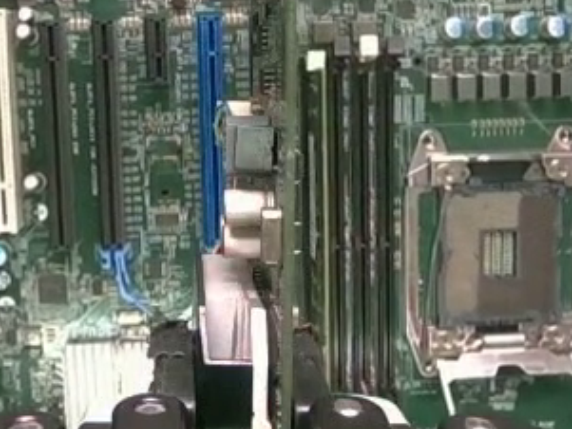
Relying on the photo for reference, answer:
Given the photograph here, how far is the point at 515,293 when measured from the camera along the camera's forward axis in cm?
32.6

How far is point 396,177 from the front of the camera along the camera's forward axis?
1.018 ft

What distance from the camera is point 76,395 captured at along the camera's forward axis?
0.997 feet

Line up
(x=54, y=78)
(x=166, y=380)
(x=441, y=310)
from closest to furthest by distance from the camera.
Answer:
(x=166, y=380), (x=54, y=78), (x=441, y=310)

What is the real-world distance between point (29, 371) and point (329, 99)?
0.536 feet

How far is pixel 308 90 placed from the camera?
293mm

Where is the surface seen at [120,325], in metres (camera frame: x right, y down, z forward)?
(-0.067, 0.045, 0.304)

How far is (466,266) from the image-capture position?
0.321 meters

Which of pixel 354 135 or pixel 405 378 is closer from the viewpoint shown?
pixel 354 135

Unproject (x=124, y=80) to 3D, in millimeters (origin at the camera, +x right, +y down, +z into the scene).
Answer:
(-63, -53, 286)

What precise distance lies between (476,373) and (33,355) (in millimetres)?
179

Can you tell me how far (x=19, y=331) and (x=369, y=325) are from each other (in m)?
0.143

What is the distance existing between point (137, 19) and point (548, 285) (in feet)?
0.655

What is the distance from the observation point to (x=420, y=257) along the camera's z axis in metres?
0.318

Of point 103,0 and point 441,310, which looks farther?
point 441,310

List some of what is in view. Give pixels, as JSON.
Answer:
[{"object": "gpu", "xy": [240, 8]}]

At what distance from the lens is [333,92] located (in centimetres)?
29.4

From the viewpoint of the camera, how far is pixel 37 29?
273 mm
